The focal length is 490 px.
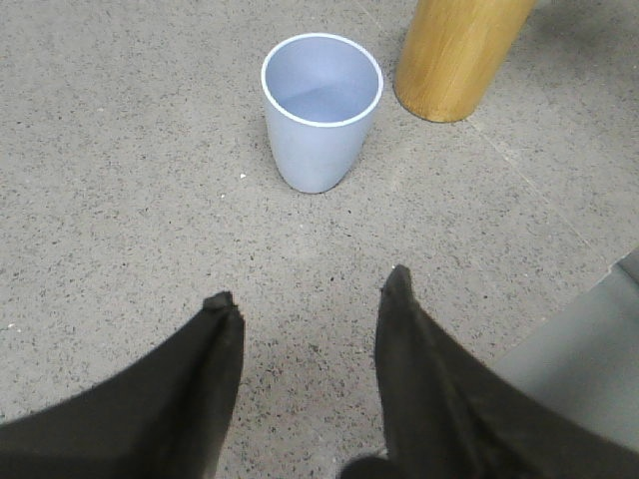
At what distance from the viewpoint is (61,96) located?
423 mm

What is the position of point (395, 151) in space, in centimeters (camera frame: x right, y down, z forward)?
(6.6, -5.7, 42.5)

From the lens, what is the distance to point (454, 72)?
1.283 ft

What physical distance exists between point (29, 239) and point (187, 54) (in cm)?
21.4

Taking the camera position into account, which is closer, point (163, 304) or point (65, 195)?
point (163, 304)

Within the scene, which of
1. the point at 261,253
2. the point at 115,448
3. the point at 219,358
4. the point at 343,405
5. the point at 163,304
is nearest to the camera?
the point at 115,448

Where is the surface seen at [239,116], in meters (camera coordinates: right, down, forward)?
(-0.071, -0.089, 0.429)

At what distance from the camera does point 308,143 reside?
31.5 cm

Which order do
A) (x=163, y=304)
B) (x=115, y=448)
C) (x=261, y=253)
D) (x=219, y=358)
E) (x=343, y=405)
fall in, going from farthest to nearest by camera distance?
(x=261, y=253) > (x=163, y=304) > (x=343, y=405) > (x=219, y=358) > (x=115, y=448)

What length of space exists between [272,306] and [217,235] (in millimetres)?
71

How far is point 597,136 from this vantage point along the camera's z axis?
0.45m

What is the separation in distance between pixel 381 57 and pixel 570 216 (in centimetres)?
22.4

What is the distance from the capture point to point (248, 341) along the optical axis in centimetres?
33.8

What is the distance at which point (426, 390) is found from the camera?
90 millimetres

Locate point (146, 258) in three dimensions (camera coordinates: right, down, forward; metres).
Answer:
(-0.128, 0.030, 0.360)

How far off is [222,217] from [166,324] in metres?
0.09

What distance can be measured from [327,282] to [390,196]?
93mm

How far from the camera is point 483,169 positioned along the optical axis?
42.3 cm

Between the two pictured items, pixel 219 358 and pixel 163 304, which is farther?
pixel 163 304

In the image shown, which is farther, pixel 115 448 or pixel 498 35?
pixel 498 35

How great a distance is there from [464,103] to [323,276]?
196 mm

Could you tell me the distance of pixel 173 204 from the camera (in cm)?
38.3

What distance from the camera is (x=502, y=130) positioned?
1.460 feet
